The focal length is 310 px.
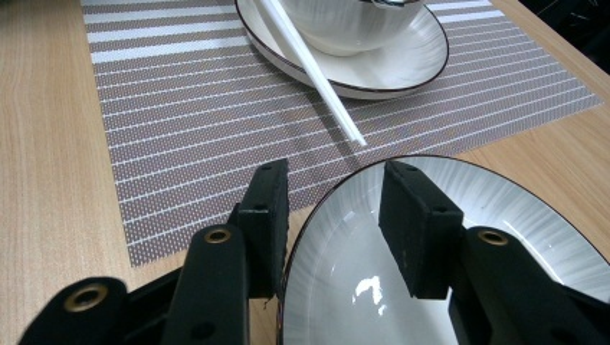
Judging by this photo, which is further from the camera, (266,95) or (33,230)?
(266,95)

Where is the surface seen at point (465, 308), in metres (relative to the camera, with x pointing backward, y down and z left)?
(-0.070, 0.031, -0.036)

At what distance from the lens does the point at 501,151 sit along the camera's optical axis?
0.828ft

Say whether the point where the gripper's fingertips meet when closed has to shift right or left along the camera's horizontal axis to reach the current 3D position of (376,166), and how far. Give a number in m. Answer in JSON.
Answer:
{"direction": "right", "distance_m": 0.030}

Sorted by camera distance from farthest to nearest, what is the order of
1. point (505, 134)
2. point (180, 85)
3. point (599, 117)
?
point (599, 117)
point (505, 134)
point (180, 85)

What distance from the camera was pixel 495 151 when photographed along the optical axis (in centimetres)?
25.1

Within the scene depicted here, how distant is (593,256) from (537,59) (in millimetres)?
270

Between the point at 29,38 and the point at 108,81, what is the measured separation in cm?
6.7

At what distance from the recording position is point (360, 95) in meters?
0.216

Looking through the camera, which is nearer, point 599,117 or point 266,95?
point 266,95

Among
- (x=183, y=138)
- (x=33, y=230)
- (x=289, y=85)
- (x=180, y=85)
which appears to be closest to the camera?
(x=33, y=230)

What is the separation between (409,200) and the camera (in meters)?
0.084

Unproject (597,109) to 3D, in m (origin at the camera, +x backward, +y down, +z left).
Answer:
(-0.314, -0.064, -0.298)

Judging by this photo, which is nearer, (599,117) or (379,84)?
(379,84)

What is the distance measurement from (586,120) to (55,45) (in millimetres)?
459

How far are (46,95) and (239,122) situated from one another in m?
0.121

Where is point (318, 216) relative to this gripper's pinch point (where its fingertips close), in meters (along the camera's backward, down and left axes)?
(-0.034, 0.012, 0.002)

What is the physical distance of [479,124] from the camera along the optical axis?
0.265 meters

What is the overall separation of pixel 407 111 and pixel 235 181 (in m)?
0.153

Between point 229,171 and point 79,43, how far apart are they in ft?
0.496

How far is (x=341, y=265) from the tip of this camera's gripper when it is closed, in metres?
0.060

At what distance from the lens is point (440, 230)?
75 millimetres

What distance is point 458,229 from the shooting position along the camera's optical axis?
0.074 metres

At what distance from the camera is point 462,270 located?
7.3 cm

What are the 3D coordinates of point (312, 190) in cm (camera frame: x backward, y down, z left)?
(-19.7, 1.1, -0.6)

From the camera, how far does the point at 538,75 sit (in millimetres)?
327

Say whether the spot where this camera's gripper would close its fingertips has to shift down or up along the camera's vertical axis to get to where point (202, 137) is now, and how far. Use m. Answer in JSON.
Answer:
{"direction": "up", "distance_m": 0.031}
